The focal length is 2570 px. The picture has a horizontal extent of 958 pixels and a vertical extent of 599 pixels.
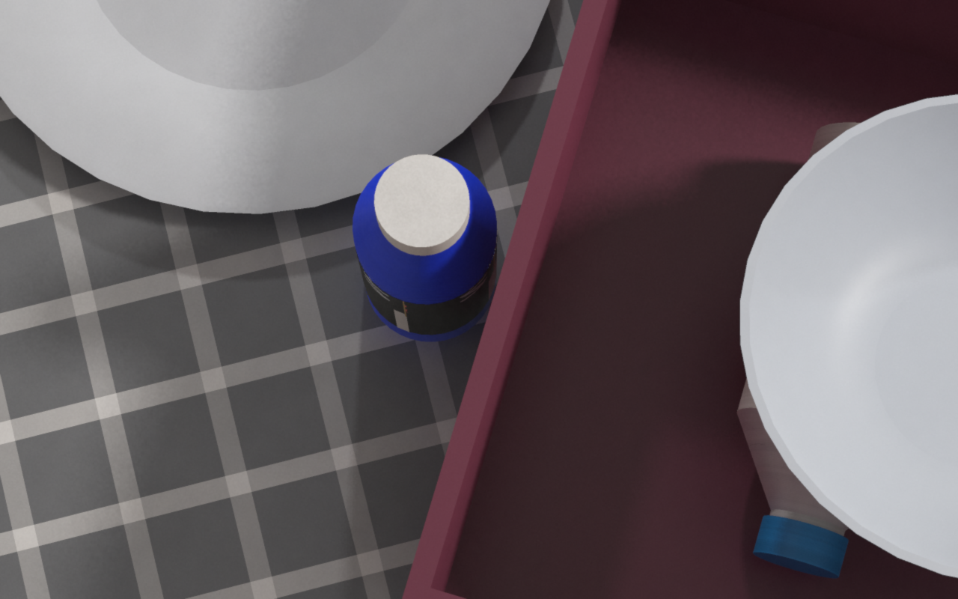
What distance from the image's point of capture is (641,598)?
0.907 meters

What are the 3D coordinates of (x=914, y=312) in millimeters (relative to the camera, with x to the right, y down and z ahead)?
(144, 4, 853)

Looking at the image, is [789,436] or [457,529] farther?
[457,529]

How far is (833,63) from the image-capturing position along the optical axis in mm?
943

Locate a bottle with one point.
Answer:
(426, 247)

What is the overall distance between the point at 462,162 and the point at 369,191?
102mm

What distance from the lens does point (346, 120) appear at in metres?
0.932

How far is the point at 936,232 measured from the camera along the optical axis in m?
0.860

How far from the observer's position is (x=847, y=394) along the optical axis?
2.762 feet

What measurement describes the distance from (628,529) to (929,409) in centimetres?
12.6

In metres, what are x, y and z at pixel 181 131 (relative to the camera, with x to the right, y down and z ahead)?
(-0.108, -0.061, 0.931)

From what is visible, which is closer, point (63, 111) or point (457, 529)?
point (457, 529)

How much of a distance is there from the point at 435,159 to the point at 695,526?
183mm

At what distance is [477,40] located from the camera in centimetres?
93.5

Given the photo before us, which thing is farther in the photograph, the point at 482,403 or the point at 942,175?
the point at 942,175

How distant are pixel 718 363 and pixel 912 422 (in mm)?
101

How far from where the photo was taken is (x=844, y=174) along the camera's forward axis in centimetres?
84.1

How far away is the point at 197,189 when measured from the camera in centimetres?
92.3
